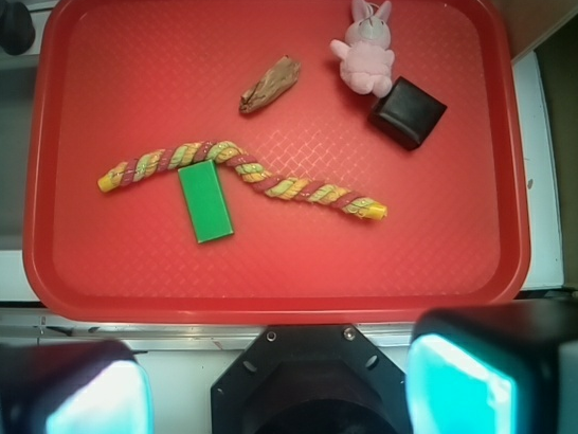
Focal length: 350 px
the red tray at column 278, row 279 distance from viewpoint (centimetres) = 27.6
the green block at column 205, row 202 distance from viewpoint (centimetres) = 26.6
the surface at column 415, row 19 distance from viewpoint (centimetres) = 30.8
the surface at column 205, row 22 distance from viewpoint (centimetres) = 29.7
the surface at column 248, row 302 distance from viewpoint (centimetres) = 27.0
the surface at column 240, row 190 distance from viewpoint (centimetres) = 28.2
